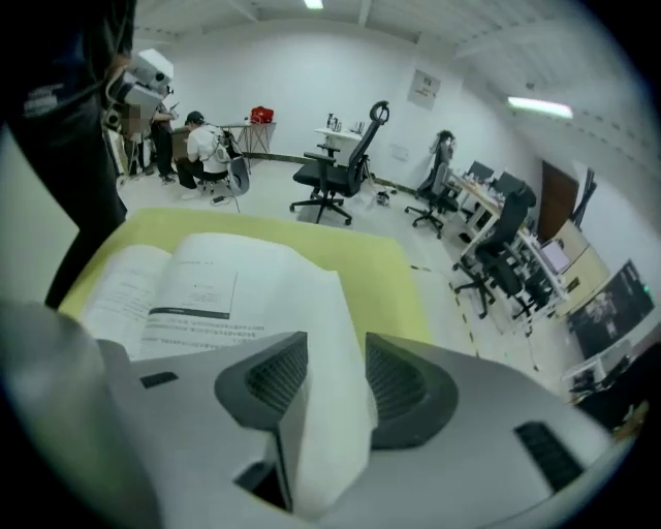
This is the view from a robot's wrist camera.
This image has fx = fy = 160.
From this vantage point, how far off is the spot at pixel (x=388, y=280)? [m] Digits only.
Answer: 0.256
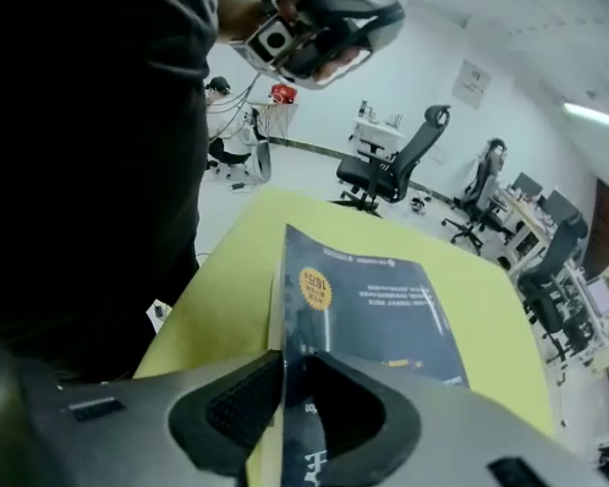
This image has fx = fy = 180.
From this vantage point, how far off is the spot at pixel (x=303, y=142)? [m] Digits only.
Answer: 3.135
